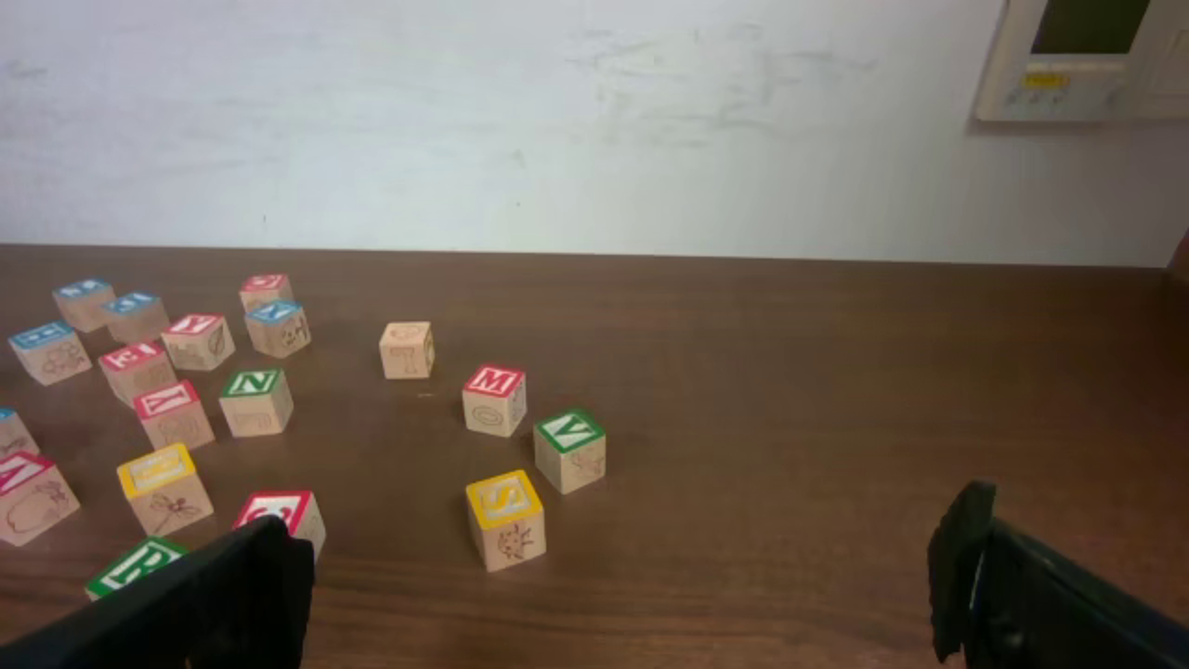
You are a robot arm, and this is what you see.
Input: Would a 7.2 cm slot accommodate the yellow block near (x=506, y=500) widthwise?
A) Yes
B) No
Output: A
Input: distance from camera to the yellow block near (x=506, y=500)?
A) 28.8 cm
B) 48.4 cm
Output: A
